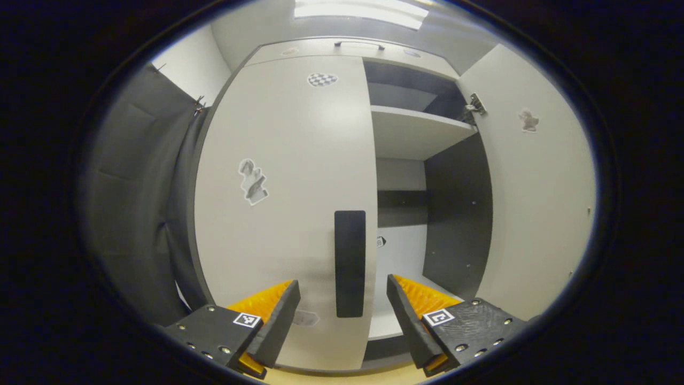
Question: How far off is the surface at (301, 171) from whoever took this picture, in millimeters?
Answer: Around 219 millimeters.

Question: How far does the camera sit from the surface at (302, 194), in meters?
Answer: I'd say 0.215 meters.

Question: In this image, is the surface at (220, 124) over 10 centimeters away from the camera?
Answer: Yep.

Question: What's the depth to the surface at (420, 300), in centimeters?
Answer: The surface at (420, 300) sits about 9.0 centimeters away.

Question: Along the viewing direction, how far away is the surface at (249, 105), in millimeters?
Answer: It's about 230 millimeters away.

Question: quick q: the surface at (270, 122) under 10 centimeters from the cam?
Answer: Nope.

